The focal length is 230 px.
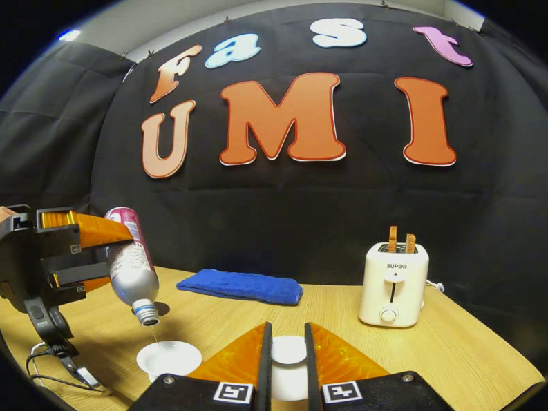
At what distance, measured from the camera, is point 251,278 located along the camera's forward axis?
0.611m

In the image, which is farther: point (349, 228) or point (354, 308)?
point (349, 228)

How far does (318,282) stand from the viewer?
0.580 metres

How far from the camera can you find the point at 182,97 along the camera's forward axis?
687mm

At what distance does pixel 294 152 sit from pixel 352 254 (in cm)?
33.9

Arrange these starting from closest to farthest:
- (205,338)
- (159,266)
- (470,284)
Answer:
1. (205,338)
2. (470,284)
3. (159,266)

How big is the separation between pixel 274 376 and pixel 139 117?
106.8 centimetres

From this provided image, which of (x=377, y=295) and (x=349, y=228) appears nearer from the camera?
(x=377, y=295)

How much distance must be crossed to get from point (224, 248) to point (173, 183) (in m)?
0.315

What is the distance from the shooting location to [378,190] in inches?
19.37

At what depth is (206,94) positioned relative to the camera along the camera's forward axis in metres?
0.645

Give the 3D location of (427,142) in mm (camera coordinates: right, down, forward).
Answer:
(358, -183, 416)

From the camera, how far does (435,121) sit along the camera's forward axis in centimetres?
39.6

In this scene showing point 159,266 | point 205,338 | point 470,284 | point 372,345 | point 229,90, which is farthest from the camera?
point 159,266

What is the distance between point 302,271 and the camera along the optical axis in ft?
1.943

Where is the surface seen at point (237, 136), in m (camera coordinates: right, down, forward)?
(-0.108, -0.230, 0.614)

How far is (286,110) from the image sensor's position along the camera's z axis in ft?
1.815

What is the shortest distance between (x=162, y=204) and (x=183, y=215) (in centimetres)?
11.4

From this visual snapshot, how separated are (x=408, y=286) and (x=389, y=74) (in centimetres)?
57.9

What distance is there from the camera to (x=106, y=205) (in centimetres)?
83.0

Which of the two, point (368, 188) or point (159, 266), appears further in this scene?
point (159, 266)

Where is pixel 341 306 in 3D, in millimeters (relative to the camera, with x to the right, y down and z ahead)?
(153, 258, 437)

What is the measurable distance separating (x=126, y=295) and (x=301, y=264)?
47.3 centimetres
